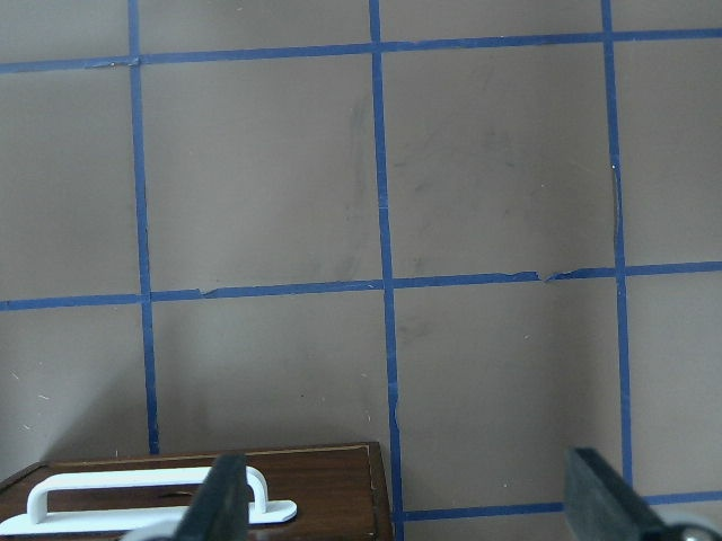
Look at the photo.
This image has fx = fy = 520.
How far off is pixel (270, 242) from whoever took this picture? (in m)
0.527

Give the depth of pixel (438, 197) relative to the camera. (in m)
0.530

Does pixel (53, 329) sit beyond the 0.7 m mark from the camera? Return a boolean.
false

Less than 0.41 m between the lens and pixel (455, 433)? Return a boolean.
false

